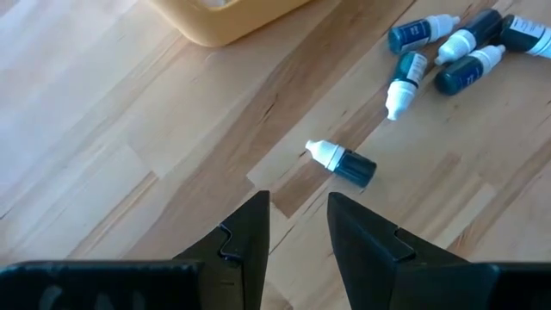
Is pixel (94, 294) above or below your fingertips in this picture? Pixel (94, 294) appears below the fingertips in the picture.
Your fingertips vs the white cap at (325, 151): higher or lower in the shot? The fingertips are lower in the shot.
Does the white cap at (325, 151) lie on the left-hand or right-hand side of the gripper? Right, that's it.
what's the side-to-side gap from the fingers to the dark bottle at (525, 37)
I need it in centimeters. I'd say 15.6 cm to the right.
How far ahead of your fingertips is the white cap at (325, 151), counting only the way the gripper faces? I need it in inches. Still 3.3 in.
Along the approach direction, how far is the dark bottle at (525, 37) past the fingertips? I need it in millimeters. Estimated 106 mm.
